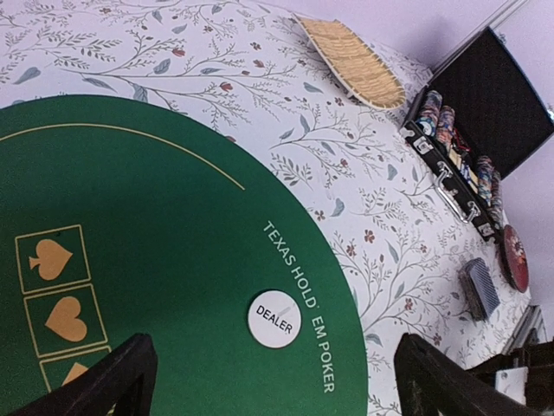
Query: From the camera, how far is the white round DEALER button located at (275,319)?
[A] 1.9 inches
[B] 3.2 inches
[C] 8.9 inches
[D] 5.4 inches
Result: [C]
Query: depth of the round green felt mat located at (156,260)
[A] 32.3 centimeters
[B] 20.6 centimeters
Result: [B]
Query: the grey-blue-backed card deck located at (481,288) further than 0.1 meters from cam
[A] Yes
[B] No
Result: [A]
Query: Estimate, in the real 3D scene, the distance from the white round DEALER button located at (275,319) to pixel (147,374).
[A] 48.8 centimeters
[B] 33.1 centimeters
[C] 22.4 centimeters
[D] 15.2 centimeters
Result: [D]
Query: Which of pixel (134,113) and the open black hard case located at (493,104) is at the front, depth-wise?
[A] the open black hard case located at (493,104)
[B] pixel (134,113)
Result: [B]
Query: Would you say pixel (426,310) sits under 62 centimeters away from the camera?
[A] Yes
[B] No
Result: [A]
